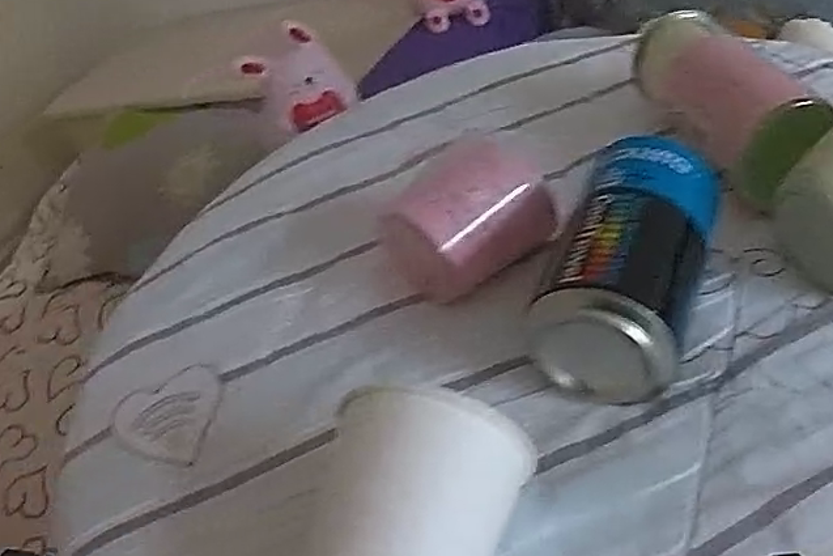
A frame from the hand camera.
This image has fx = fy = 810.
**Question:** Scanning the image from right to left, is the black can located at column 611, row 306 passed before the white paper cup located at column 429, row 472?
**Answer:** yes

**Question:** Shove the pink cup located at column 480, row 207 away from the black can located at column 611, row 306: does it go left or right in this picture?
**Answer:** left

**Question:** Going from the top of the image toward the bottom, which do you get to later: the white paper cup located at column 429, row 472 or the black can located at column 611, row 306?
**Answer:** the white paper cup

